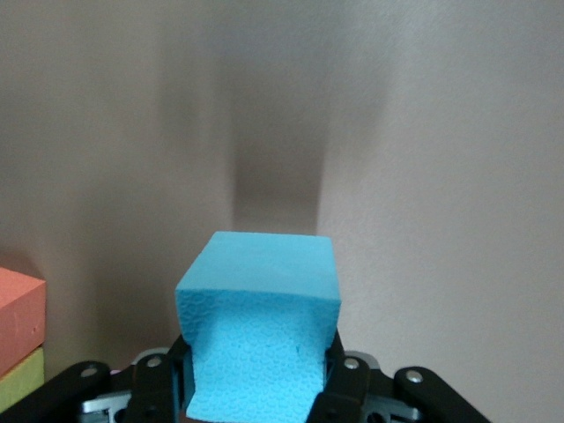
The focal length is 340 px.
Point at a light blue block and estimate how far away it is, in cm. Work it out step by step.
Location: (259, 301)
Edge pixels: (181, 327), (335, 327)
Size in pixels = 335 - 181 = 154 px
Physical size ~ 5.6 cm
Distance from the camera = focal length * physical size / size in pixels = 340 * 5.6 / 154 = 12.4 cm
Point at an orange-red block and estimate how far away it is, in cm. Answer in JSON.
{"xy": [22, 293], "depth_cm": 26.6}
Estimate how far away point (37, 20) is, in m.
0.228
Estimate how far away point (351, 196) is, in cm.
23.6
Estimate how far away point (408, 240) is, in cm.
24.0
